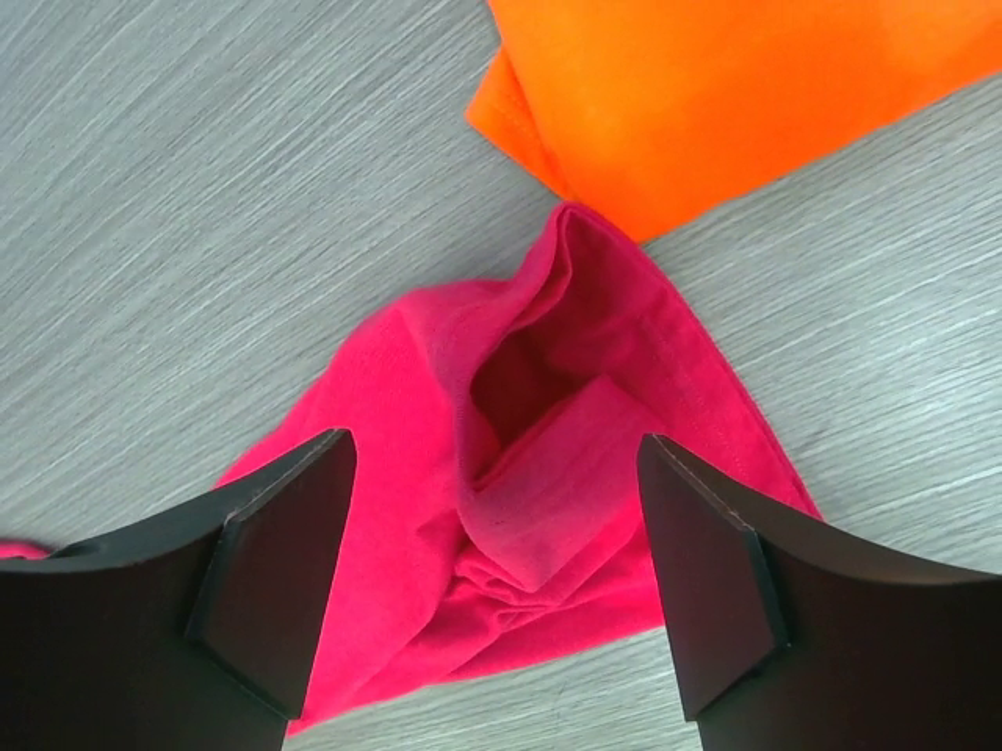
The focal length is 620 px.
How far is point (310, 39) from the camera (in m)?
0.273
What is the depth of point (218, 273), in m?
0.305
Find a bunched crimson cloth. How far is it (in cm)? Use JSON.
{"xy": [548, 454], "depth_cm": 21.4}
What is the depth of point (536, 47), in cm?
20.3
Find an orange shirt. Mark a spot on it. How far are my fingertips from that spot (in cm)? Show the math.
Where the fingertips would meet: at (491, 448), depth ≈ 14.9 cm
Orange shirt: at (720, 94), depth ≈ 18.8 cm
Ahead = object depth - fingertip depth = 18.8 - 14.9 = 3.9 cm
Right of the fingertips ≈ 7.0 cm
Down from the fingertips ≈ -10.5 cm
Total distance = √(ahead² + right² + down²) = √(3.9² + 7.0² + (-10.5)²) = 13.2 cm
